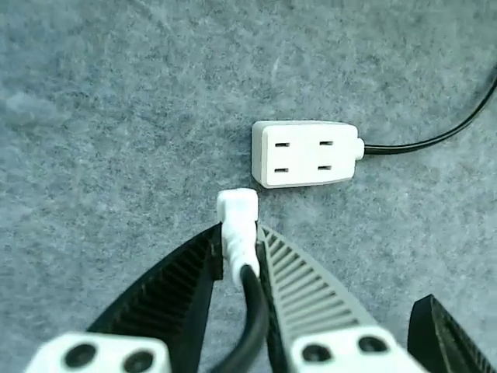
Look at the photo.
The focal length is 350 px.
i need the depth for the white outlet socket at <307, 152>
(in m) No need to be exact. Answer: 0.17
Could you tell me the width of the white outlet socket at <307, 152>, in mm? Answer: 32
